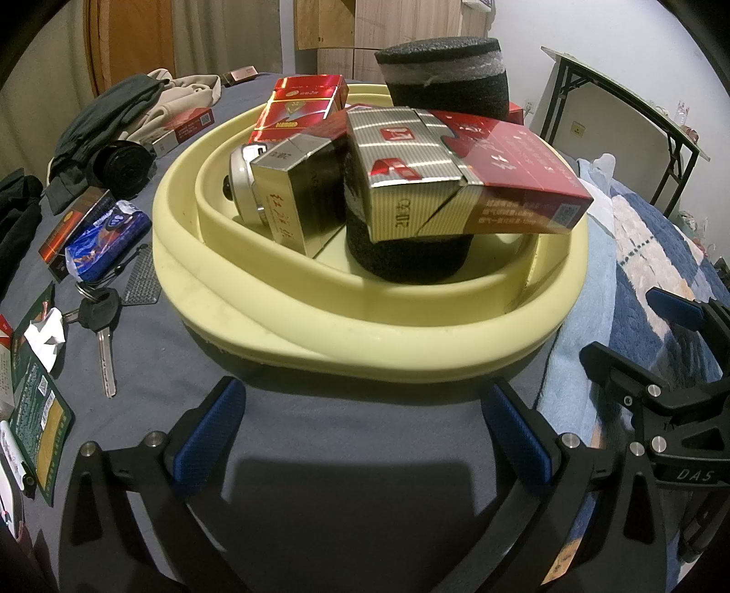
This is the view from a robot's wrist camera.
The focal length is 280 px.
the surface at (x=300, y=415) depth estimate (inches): 3.9
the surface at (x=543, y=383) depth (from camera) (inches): 4.2
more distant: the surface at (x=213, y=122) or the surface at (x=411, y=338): surface at (x=213, y=122)
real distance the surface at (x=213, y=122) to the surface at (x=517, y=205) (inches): 13.6
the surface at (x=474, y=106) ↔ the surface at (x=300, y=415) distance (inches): 6.0
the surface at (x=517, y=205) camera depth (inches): 2.9
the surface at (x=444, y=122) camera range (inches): 3.3
